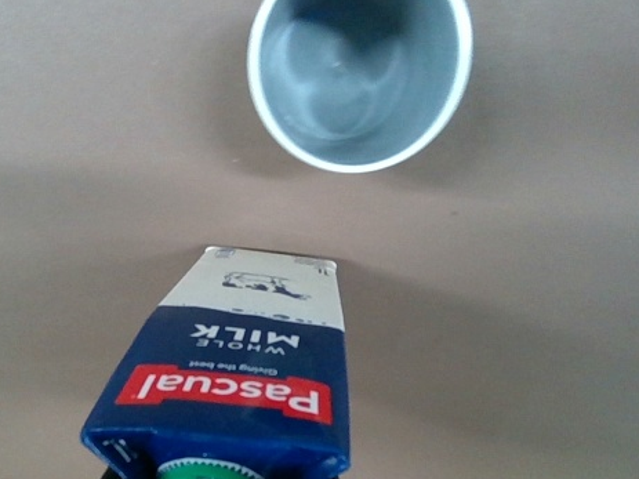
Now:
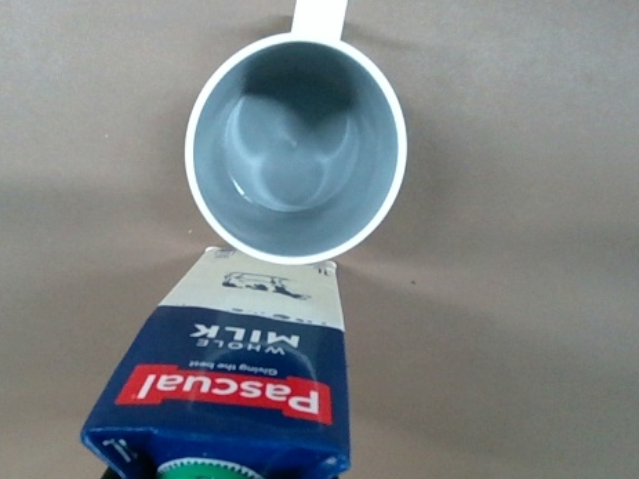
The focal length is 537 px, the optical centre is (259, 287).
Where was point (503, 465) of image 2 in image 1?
[536, 399]
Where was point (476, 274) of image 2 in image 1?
[518, 205]
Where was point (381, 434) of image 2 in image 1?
[417, 366]
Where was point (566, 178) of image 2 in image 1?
[613, 107]
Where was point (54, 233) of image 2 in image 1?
[100, 163]
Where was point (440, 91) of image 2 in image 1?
[490, 17]
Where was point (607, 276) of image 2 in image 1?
out of view
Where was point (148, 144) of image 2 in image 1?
[195, 72]
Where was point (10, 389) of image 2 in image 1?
[55, 321]
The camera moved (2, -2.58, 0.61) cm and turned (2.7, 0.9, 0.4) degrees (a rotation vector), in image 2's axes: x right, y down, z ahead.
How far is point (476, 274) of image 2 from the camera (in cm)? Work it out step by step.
Match in image 1: (518, 205)
Lens distortion: small
Without the rotation = (518, 205) rotated by (-2.7, -0.9, -0.4) degrees = (506, 229)
Disparity in y = 229 - 274 = -45 px
Pixels from centre = 229 - 287 = -58 px
Depth = (focal length * move down - pixels from centre * move ahead) / disparity = (537 * (-2.58) - (-58) * 0.61) / (-45) = (-1385.46 - (-35.38)) / (-45) = -1350.08 / (-45) = 30.0 cm
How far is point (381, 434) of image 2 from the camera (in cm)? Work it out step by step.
Match in image 1: (417, 366)
Lens distortion: small
Without the rotation = (417, 366) rotated by (-2.7, -0.9, -0.4) degrees = (410, 391)
Disparity in y = 391 - 434 = -43 px
Pixels from centre = 391 - 287 = 104 px
Depth = (focal length * move down - pixels from centre * move ahead) / disparity = (537 * (-2.58) - 104 * 0.61) / (-43) = (-1385.46 - 63.44) / (-43) = -1448.9 / (-43) = 33.7 cm
